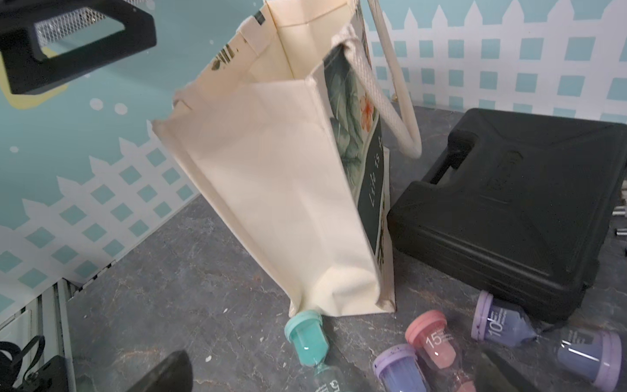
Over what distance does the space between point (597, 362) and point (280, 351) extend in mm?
294

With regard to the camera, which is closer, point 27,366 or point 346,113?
point 346,113

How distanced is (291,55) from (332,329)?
0.346 meters

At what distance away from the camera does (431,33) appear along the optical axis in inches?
21.29

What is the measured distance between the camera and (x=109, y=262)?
63.4 centimetres

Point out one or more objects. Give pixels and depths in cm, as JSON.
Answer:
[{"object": "teal hourglass", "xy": [307, 339], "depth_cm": 30.1}, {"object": "pink hourglass", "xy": [434, 339], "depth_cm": 25.1}]

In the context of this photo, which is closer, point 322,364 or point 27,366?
point 322,364

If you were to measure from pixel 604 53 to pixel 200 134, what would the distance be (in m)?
0.524

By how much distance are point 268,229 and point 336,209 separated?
0.224 feet

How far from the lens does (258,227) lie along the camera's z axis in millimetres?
266

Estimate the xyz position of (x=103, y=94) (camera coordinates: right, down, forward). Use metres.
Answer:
(-0.392, -0.176, 0.586)

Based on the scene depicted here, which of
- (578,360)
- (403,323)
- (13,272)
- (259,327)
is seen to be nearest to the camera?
(578,360)

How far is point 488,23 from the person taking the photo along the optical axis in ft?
1.510

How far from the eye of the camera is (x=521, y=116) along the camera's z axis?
0.370 meters

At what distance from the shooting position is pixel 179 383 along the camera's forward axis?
92 mm

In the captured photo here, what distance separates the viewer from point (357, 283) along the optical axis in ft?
1.026

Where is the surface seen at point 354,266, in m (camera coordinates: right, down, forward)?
(0.044, 0.069, 0.303)

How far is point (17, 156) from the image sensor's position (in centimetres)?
53.5
